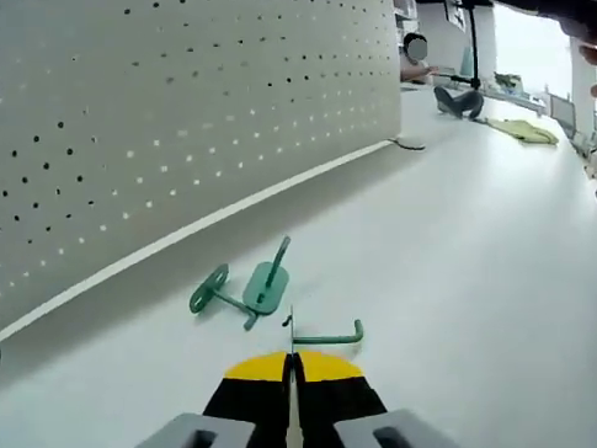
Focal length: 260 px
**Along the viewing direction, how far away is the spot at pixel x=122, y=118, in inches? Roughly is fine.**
7in or so.

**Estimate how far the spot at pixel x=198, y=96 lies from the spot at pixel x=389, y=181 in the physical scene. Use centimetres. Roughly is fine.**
It comes to 23cm.

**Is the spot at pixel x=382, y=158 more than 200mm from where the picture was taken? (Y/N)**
Y

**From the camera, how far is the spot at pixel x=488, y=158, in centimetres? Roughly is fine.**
36cm, roughly.

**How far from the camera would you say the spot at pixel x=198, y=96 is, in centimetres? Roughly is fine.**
I'd estimate 21cm.

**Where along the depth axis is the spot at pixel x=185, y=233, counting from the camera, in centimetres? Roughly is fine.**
The camera is 25cm from the spot at pixel x=185, y=233.

